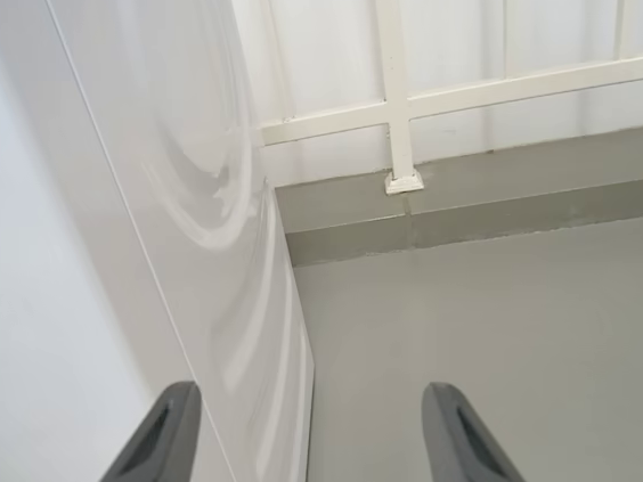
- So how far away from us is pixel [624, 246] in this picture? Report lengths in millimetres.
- About 1010 mm.
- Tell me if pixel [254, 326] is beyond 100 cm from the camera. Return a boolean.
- False
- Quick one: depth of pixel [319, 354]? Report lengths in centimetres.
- About 87 cm.
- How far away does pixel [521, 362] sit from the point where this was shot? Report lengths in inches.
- About 31 in.
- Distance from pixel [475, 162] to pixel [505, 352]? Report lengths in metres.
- About 0.61 m.
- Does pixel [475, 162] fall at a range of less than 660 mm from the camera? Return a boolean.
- False
